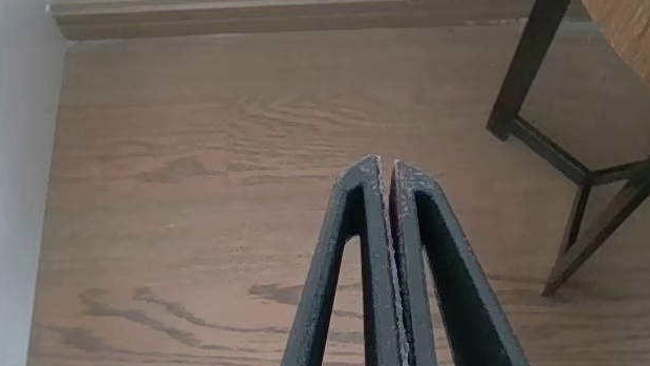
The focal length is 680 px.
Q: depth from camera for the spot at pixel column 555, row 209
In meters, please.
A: About 0.924 m.
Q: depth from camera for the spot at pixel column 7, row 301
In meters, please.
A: About 0.840 m.
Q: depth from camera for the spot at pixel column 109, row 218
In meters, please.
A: About 0.951 m.
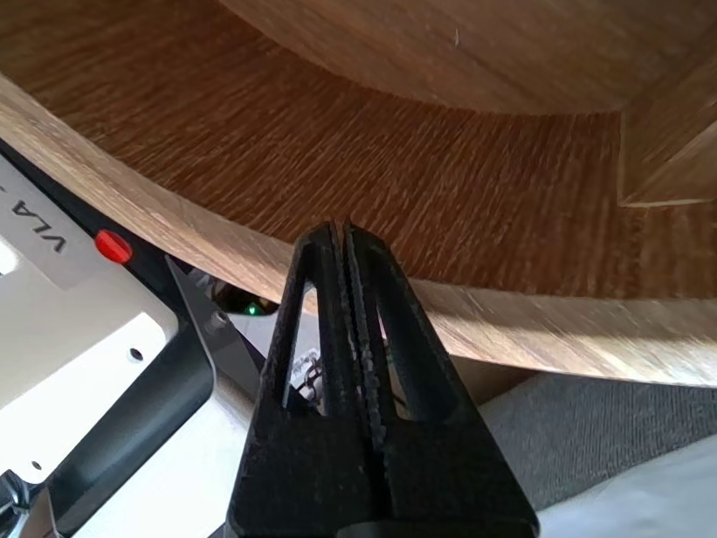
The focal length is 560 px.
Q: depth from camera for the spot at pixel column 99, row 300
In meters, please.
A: About 0.254 m.
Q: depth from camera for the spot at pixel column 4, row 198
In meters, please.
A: About 0.258 m.
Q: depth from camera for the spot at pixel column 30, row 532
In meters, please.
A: About 0.324 m.
